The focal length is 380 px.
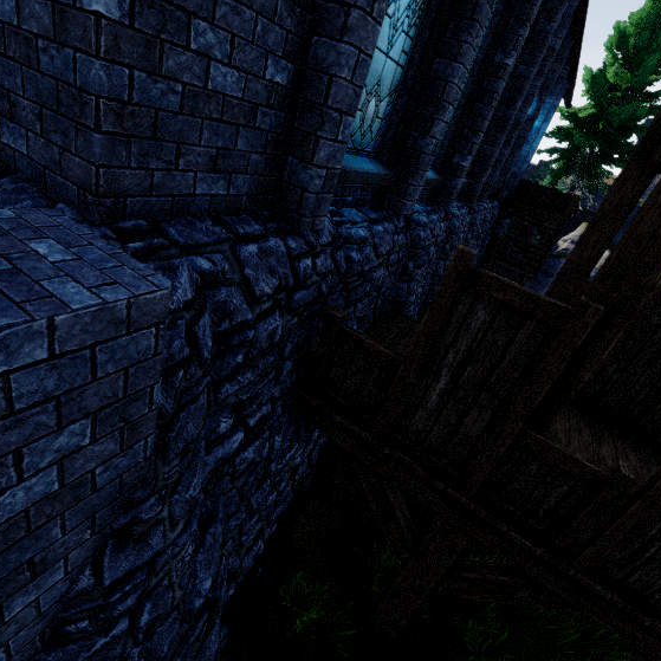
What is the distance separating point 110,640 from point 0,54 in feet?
12.5

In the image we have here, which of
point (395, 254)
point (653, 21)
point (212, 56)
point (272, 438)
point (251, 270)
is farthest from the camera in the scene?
point (653, 21)

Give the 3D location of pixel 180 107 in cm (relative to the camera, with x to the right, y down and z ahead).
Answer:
(-101, -151, 252)

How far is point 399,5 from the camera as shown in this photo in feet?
13.6

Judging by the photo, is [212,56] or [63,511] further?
[212,56]

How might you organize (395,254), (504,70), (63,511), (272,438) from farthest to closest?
(504,70) > (395,254) > (272,438) > (63,511)

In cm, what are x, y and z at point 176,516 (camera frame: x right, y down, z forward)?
(-107, 128, 268)

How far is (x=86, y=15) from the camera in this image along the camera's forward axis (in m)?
1.94

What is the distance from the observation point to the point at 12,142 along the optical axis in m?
2.65

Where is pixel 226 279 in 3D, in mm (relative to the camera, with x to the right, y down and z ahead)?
(-808, -400, 2936)

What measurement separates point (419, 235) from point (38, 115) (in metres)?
6.02

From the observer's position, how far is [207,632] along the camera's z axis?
3815 mm

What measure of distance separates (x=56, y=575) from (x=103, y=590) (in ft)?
1.37

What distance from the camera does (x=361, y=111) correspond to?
4547mm

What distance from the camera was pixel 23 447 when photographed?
150cm

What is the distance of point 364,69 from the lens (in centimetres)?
331

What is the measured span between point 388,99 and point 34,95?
4.03 metres

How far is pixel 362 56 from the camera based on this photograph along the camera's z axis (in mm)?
3193

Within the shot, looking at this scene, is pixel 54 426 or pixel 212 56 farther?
pixel 212 56

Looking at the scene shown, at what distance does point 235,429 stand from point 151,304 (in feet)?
7.12

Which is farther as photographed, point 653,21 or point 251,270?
point 653,21

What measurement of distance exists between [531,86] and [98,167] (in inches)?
518

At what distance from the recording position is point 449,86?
5.31 m
